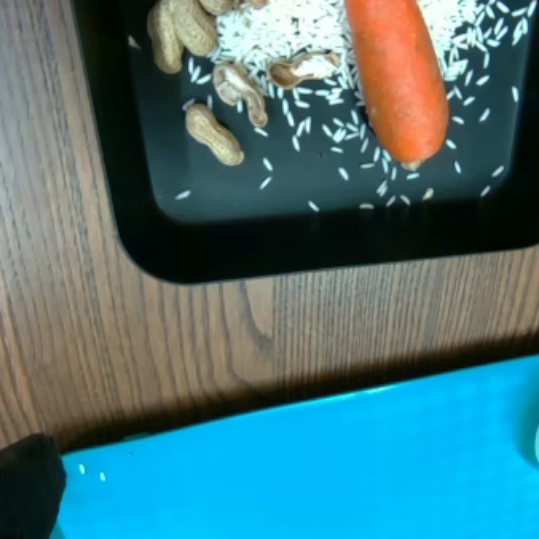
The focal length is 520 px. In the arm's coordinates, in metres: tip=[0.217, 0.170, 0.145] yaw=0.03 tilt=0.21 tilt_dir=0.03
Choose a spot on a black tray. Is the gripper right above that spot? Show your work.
Black tray: pixel (241, 232)
Going straight down, the gripper lands at: (236, 209)
Error right in the image ≈ 0.002 m
Error up in the image ≈ -0.009 m
Image right, in the arm's axes = (cos(yaw), sin(yaw)) = (cos(0.03), sin(0.03)) = (1.000, 0.030)
Image up, in the arm's axes = (-sin(yaw), cos(yaw)) = (-0.030, 1.000)
Move = error right * image right + error up * image up = 0.002 * (1.000, 0.030) + (-0.009) * (-0.030, 1.000) = (0.002, -0.009) m
Target = tip + move = (0.217, 0.170) + (0.002, -0.009) = (0.219, 0.161) m
Length of the move = sqrt(0.002^2 + (-0.009)^2) = 0.009 m
Lined up (within 0.02 m)? 0.009 < 0.02, so yes
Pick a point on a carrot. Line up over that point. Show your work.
Carrot: pixel (397, 62)
Going straight down, the gripper lands at: (236, 209)
Error right in the image ≈ 0.059 m
Error up in the image ≈ 0.061 m
Image right, in the arm's axes = (cos(yaw), sin(yaw)) = (cos(0.03), sin(0.03)) = (1.000, 0.030)
Image up, in the arm's axes = (-sin(yaw), cos(yaw)) = (-0.030, 1.000)
Move = error right * image right + error up * image up = 0.059 * (1.000, 0.030) + 0.061 * (-0.030, 1.000) = (0.057, 0.063) m
Target = tip + move = (0.217, 0.170) + (0.057, 0.063) = (0.274, 0.233) m
Length of the move = sqrt(0.057^2 + 0.063^2) = 0.085 m
Lined up before moving (within 0.02 m)? 0.085 >= 0.02, so no
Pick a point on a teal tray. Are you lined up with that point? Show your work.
Teal tray: pixel (383, 476)
Going straight down, the gripper lands at: (236, 209)
Error right in the image ≈ 0.082 m
Error up in the image ≈ -0.179 m
Image right, in the arm's axes = (cos(yaw), sin(yaw)) = (cos(0.03), sin(0.03)) = (1.000, 0.030)
Image up, in the arm's axes = (-sin(yaw), cos(yaw)) = (-0.030, 1.000)
Move = error right * image right + error up * image up = 0.082 * (1.000, 0.030) + (-0.179) * (-0.030, 1.000) = (0.087, -0.177) m
Target = tip + move = (0.217, 0.170) + (0.087, -0.177) = (0.304, -0.007) m
Length of the move = sqrt(0.087^2 + (-0.177)^2) = 0.197 m
Lined up (within 0.02 m)? 0.197 >= 0.02, so no
